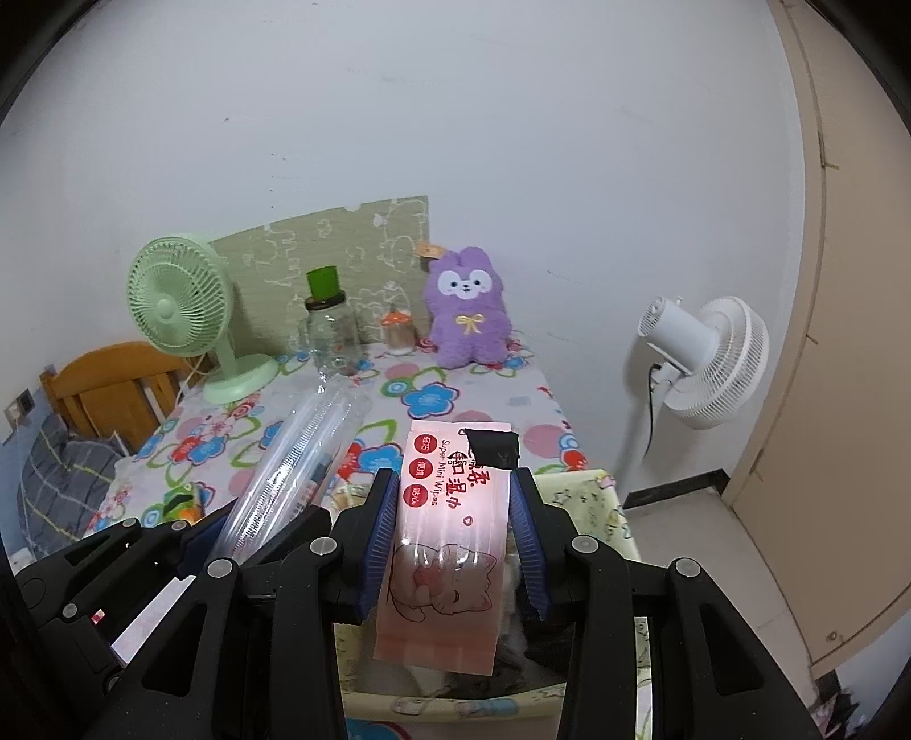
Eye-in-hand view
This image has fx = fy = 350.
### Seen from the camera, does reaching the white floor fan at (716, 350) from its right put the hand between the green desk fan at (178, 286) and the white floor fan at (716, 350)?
no

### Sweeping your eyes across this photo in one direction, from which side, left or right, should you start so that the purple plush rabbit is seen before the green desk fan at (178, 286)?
right

